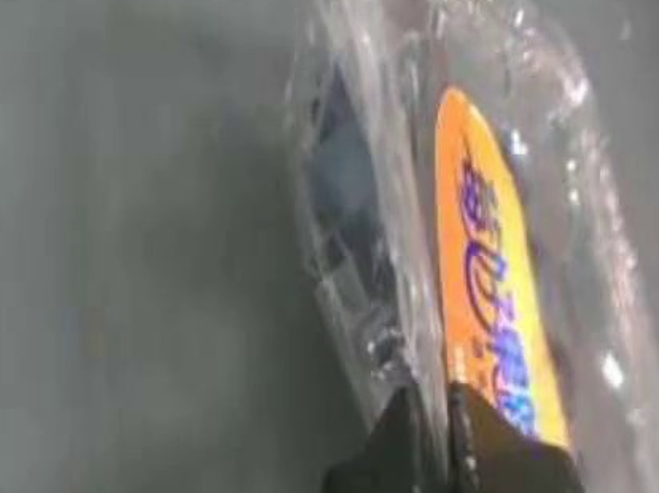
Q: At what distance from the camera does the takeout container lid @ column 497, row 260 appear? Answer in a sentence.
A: From the lens, the takeout container lid @ column 497, row 260 is about 14.8 centimetres away.
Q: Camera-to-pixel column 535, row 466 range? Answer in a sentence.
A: Measured from the camera, pixel column 535, row 466 is 11.1 centimetres away.
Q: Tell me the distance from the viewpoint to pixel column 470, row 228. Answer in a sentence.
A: Pixel column 470, row 228 is at a depth of 14.7 centimetres.
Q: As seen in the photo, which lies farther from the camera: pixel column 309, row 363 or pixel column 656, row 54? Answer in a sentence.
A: Between pixel column 309, row 363 and pixel column 656, row 54, the more distant from the lens is pixel column 656, row 54.
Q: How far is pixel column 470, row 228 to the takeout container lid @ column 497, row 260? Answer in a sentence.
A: Taking depth into account, pixel column 470, row 228 and the takeout container lid @ column 497, row 260 are 0.7 centimetres apart.
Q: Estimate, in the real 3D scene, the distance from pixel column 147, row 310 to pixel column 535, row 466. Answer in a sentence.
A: distance from pixel column 147, row 310 to pixel column 535, row 466 is roughly 8.3 centimetres
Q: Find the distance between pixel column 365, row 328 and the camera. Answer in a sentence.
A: The distance between the lens and pixel column 365, row 328 is 15.4 centimetres.
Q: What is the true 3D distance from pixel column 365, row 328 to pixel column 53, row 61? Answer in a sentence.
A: Going straight from pixel column 365, row 328 to pixel column 53, row 61 covers 7.7 centimetres.
